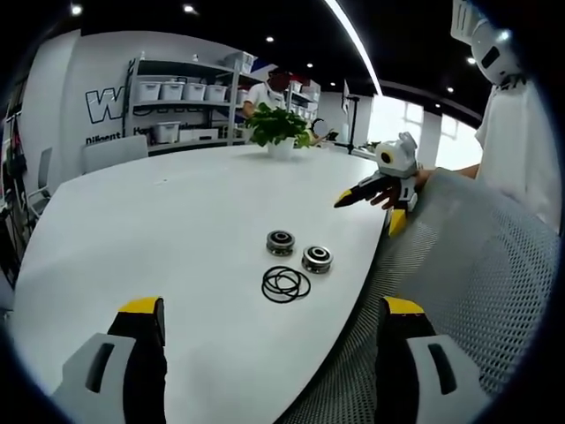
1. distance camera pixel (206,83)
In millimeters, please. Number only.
2149
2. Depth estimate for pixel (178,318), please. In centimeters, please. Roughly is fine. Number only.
15
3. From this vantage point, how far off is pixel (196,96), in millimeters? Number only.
1759
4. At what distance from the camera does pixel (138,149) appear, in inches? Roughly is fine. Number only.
35
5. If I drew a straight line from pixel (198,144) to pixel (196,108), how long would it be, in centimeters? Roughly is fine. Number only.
57
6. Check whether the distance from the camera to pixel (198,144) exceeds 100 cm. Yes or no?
yes
